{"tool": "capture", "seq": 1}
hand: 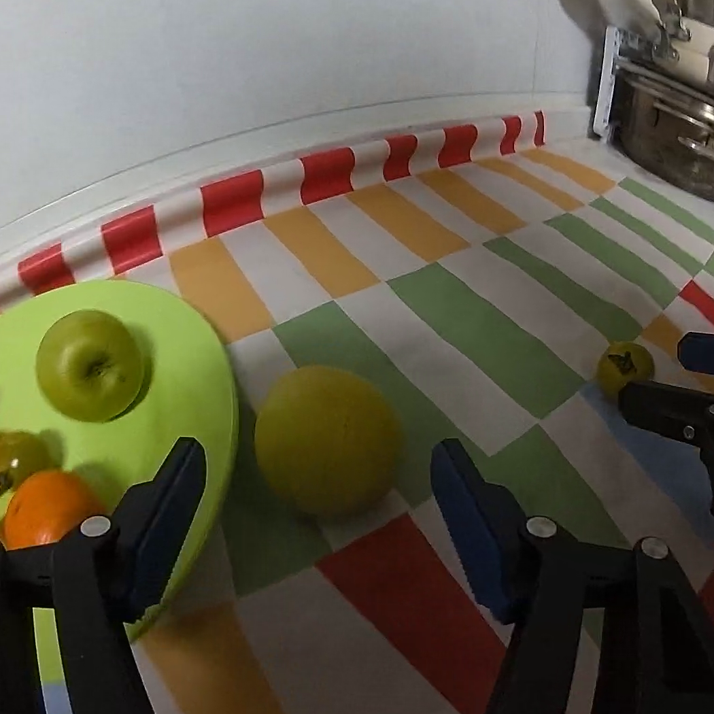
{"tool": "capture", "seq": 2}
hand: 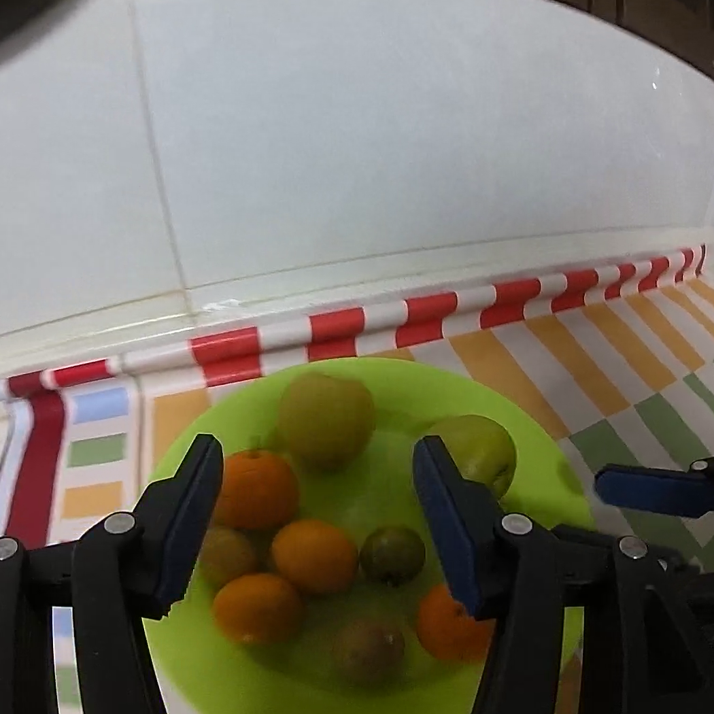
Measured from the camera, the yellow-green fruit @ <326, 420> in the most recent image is 197 millimetres away.
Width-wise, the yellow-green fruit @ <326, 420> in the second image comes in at 49 millimetres.
